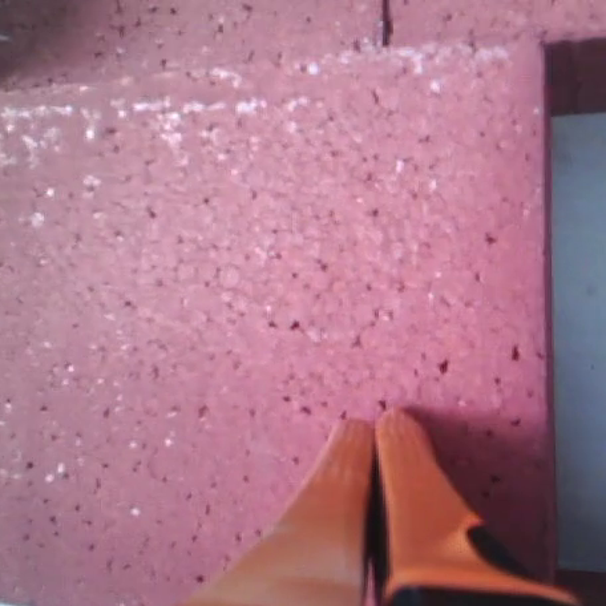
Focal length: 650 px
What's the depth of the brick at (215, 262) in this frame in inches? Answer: I'd estimate 5.3 in.
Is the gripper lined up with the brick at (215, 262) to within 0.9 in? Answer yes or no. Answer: No.
